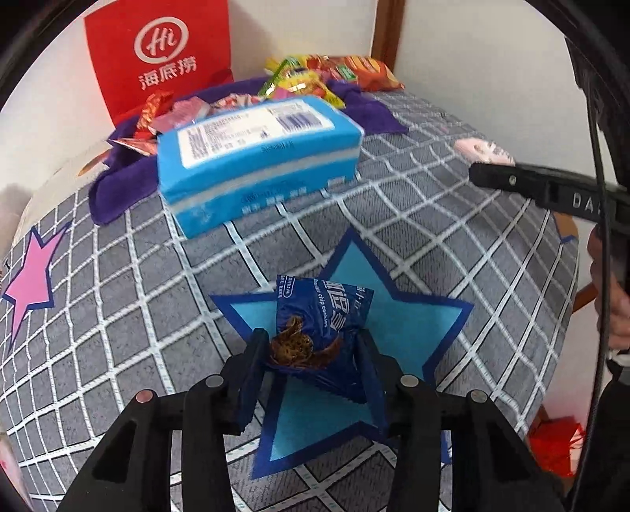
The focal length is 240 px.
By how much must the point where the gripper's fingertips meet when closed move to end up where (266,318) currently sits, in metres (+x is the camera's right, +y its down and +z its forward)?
(-0.026, -0.009, 0.010)

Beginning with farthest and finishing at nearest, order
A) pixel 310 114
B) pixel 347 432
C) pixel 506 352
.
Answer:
pixel 310 114
pixel 506 352
pixel 347 432

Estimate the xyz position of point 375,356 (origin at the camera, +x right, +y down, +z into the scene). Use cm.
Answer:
(2.6, 3.3, 9.0)

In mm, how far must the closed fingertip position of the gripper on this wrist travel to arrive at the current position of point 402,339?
56

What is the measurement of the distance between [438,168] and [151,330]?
0.321 meters

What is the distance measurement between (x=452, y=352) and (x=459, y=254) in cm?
8.1

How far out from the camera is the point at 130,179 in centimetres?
17.0

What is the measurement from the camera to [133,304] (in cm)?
13.9

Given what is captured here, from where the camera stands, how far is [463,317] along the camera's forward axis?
0.143 meters

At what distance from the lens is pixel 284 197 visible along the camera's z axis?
188 mm

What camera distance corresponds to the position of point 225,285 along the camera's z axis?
15.1 centimetres

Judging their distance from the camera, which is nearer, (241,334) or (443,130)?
(241,334)

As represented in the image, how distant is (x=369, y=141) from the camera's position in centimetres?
25.5

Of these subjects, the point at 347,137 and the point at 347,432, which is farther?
the point at 347,137

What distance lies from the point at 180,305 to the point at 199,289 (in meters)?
0.017

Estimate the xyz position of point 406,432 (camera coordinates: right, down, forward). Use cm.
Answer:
(2.8, 4.6, 5.6)

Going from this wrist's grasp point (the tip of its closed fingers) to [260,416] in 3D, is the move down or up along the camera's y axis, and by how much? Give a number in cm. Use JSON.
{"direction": "down", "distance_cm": 4.0}

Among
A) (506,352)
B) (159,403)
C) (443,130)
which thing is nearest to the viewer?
(159,403)

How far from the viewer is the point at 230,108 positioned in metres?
0.241

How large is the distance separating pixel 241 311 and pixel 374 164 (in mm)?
194

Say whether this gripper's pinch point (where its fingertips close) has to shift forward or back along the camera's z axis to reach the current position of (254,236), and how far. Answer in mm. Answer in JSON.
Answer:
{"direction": "forward", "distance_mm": 41}

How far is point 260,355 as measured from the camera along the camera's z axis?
0.098 metres

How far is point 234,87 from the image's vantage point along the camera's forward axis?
29.6 centimetres

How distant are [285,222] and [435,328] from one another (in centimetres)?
13.0

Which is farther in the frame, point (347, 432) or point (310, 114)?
point (310, 114)

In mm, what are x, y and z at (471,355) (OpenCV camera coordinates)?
(108, 55, 130)

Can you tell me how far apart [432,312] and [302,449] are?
11.5 cm
